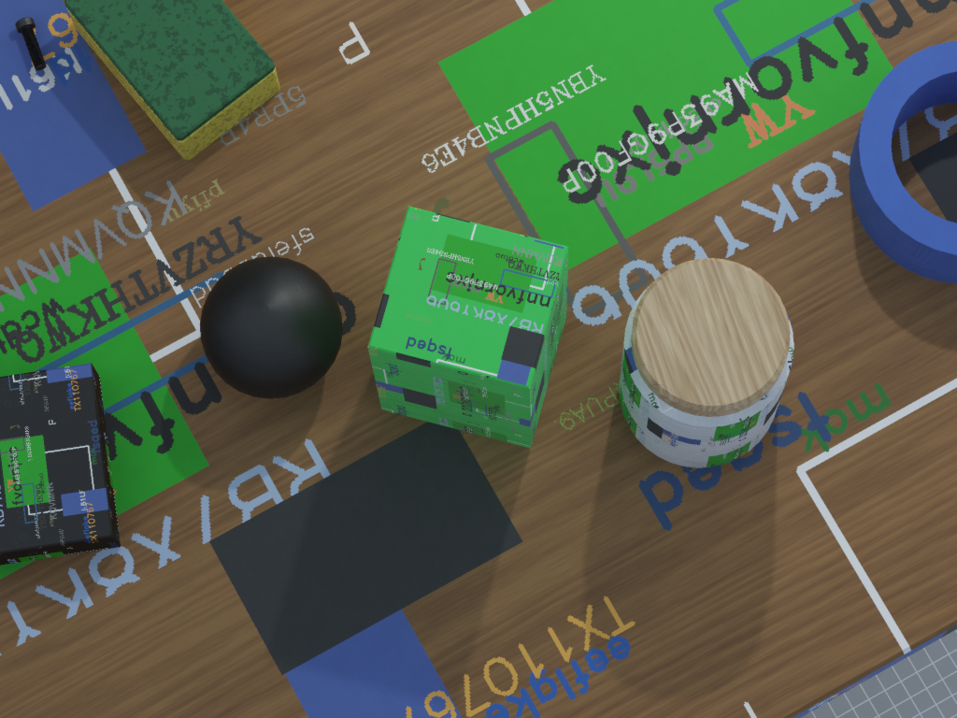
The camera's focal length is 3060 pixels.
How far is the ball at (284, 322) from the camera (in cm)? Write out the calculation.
Real size ≈ 6.5 cm
Edges: (203, 350), (337, 305)
Apparent size = √((337 - 203)² + (350 - 305)²) = 141 px
Distance = focal length · real size / apparent size = 3060 · 6.5 / 141 = 141.1 cm
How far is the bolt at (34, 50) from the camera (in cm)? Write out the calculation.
Real size ≈ 2.7 cm
Edges: (22, 18), (42, 68)
Apparent size = √((42 - 22)² + (68 - 18)²) = 54 px
Distance = focal length · real size / apparent size = 3060 · 2.7 / 54 = 153.0 cm
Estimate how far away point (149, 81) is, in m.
1.458
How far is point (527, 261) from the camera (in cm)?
134.2
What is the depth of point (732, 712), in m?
1.418
